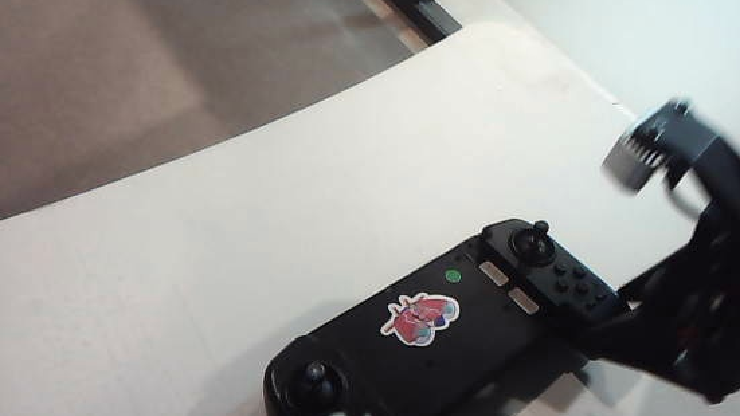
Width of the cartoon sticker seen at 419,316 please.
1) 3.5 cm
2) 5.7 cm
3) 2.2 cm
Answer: 1) 3.5 cm
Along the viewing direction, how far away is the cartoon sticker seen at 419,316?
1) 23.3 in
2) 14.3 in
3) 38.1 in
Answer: 2) 14.3 in
